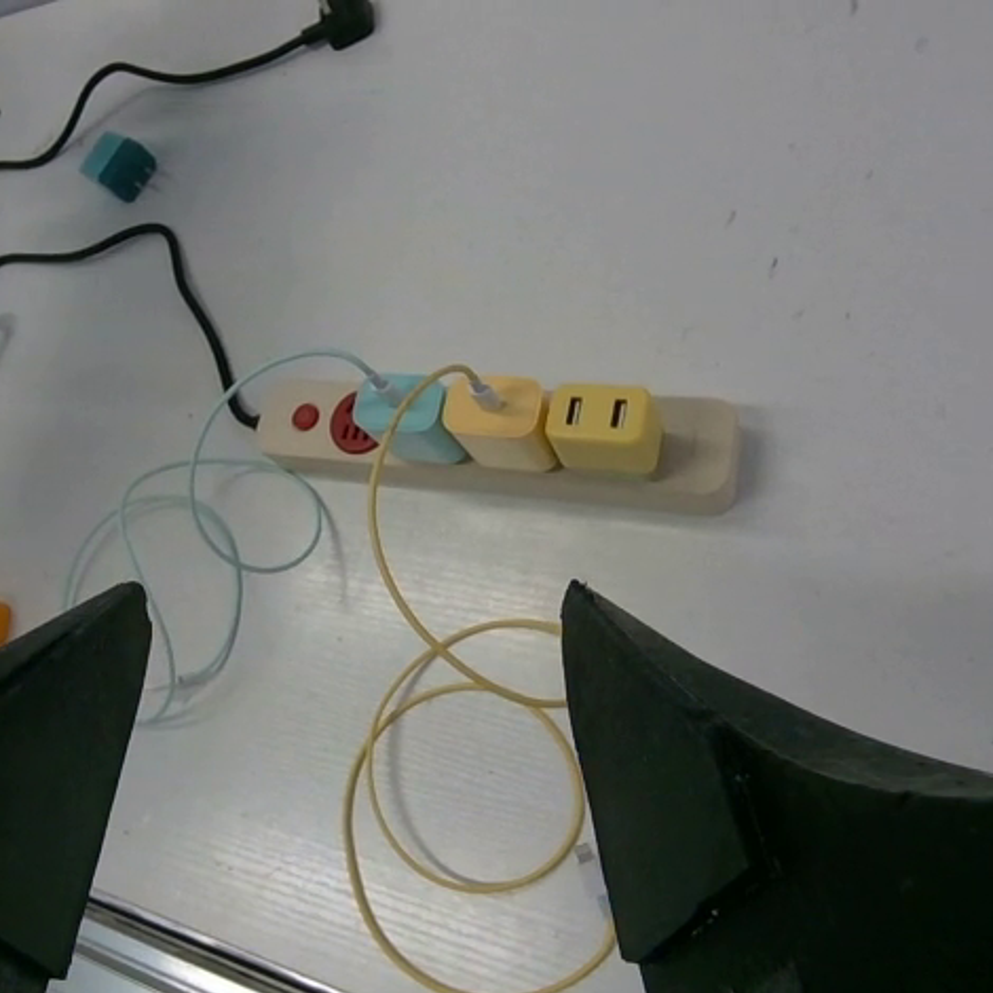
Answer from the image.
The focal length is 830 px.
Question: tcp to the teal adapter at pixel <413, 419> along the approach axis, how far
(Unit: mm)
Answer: In the gripper's forward direction, the gap from the tips to the teal adapter at pixel <413, 419> measures 183 mm.

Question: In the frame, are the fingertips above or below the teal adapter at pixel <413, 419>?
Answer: The fingertips appear below the teal adapter at pixel <413, 419> in the frame.

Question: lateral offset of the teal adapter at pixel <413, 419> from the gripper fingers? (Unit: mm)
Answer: Laterally, the teal adapter at pixel <413, 419> lies away from the gripper tips by 18 mm to the right.

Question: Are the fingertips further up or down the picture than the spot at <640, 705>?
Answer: The fingertips are further up in the picture.

